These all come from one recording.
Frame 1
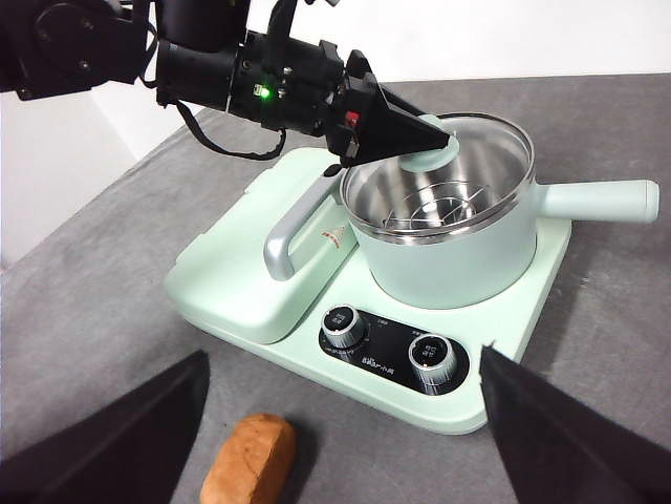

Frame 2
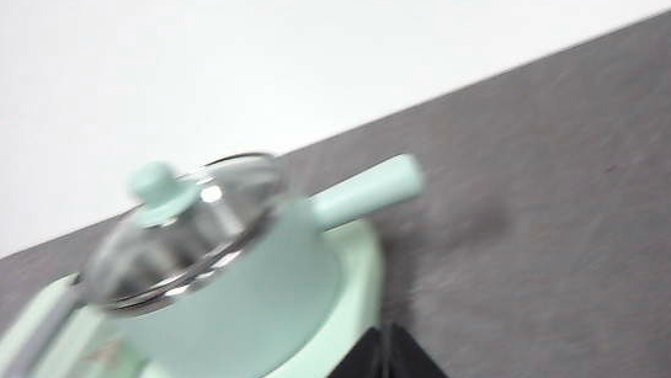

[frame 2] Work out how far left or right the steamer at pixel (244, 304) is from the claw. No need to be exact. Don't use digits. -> Eighty-four millimetres to the left
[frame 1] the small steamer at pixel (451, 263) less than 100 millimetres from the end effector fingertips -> No
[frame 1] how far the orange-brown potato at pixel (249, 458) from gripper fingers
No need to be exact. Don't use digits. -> Two hundred eighty-three millimetres
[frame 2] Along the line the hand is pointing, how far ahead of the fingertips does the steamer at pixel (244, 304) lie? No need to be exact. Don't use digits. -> One hundred eighty-eight millimetres
